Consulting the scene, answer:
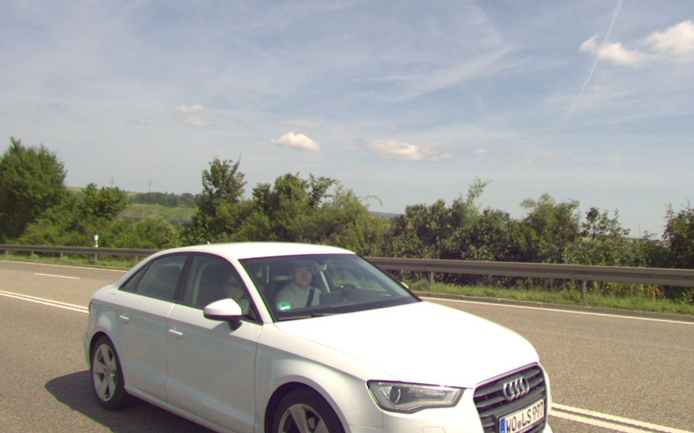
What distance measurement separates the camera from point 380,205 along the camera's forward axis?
75.5ft

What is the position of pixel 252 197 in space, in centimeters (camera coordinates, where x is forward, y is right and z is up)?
(2440, -394, 79)

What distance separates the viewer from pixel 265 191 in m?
24.5

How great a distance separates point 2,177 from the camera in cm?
4350

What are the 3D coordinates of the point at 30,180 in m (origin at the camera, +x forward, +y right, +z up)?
(41.84, -22.03, 2.44)

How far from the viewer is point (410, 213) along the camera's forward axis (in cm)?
1858

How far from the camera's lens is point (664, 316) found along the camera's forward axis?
9.89 meters

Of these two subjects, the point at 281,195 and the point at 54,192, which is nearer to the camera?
the point at 281,195

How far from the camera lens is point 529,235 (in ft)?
50.1

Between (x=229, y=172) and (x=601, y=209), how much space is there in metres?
17.7

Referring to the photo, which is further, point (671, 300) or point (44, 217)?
point (44, 217)

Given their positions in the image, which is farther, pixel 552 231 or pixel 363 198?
pixel 363 198

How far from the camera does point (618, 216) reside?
14.5 metres

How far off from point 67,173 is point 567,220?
39.1m

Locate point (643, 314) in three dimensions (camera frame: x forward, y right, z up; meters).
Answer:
(10.17, 5.48, -1.77)

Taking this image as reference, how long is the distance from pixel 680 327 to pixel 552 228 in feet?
21.2

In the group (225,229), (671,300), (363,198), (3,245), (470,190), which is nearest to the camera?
(671,300)

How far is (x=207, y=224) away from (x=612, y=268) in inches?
729

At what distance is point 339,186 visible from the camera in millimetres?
22986

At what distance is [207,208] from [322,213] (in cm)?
710

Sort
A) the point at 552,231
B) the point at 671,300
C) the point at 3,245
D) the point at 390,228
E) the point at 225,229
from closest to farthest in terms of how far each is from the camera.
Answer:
the point at 671,300 → the point at 552,231 → the point at 390,228 → the point at 225,229 → the point at 3,245

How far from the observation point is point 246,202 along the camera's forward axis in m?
25.7

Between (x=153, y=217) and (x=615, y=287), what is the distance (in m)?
25.0
